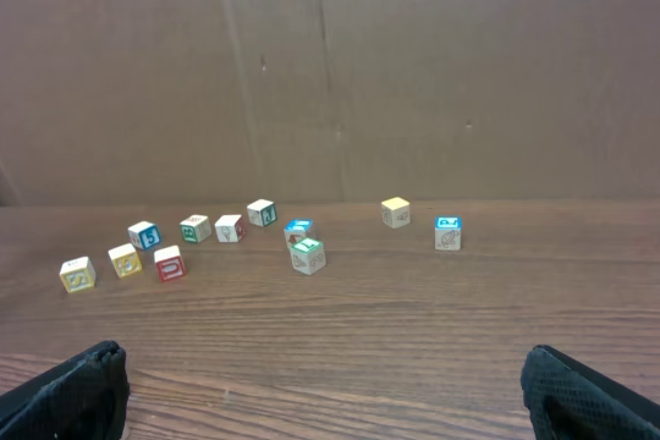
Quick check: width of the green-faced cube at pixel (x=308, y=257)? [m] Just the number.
0.039
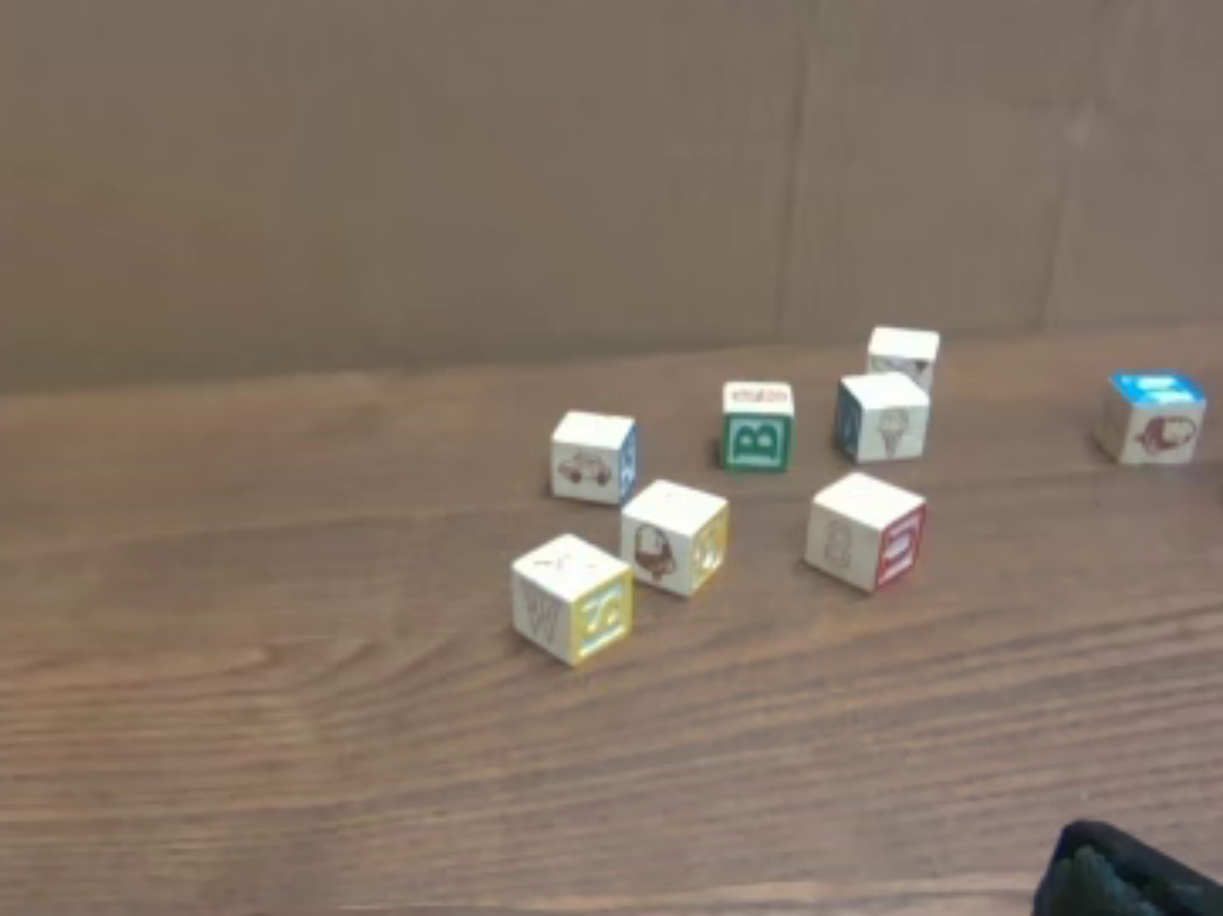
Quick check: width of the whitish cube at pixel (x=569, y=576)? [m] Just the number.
0.046
